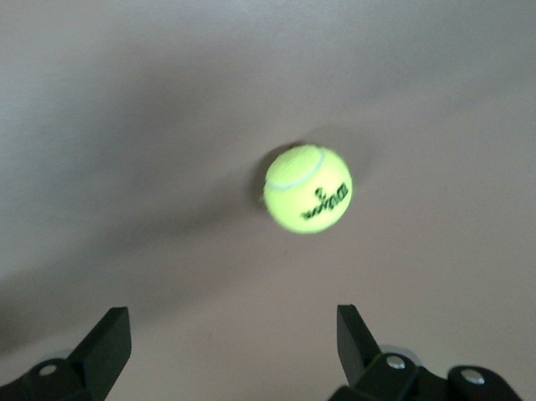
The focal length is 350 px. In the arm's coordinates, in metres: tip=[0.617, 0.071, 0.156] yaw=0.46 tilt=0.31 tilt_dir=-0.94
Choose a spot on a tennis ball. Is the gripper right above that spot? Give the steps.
Tennis ball: pixel (308, 188)
Going straight down, the gripper lands at: (232, 180)
Offset right in the picture ~ 0.055 m
Offset up in the picture ~ 0.015 m (measured in the arm's xy plane; from this camera angle, the point appears below the landing spot)
Picture right, in the arm's axes = (cos(yaw), sin(yaw)) = (cos(0.46), sin(0.46)) = (0.896, 0.444)
Picture up, in the arm's axes = (-sin(yaw), cos(yaw)) = (-0.444, 0.896)
Move = offset right * picture right + offset up * picture up = 0.055 * (0.896, 0.444) + 0.015 * (-0.444, 0.896) = (0.043, 0.038) m
New position = tip + move = (0.617, 0.071) + (0.043, 0.038) = (0.660, 0.109) m
Length of the move = sqrt(0.043**2 + 0.038**2) = 0.057 m
Lined up (within 0.02 m)? 0.057 >= 0.02, so no
